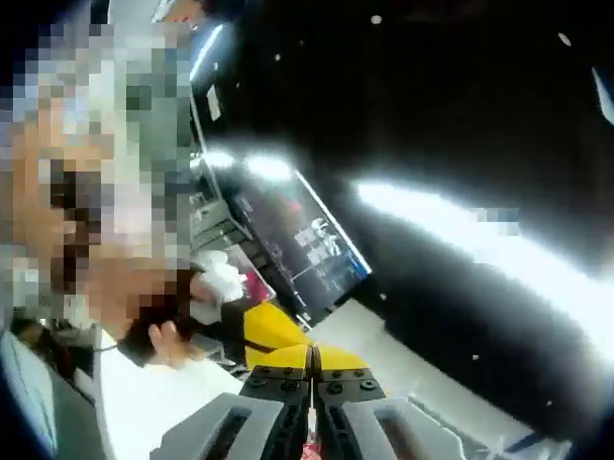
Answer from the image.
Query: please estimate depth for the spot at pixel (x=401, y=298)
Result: 2.5 meters
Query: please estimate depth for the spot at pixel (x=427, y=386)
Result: 2.0 meters
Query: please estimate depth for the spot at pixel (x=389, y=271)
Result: 2.5 meters
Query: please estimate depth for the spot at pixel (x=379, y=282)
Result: 2.7 meters
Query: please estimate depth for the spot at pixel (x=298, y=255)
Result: 0.8 meters
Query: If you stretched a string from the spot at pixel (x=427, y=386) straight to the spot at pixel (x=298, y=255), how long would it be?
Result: 2.8 meters
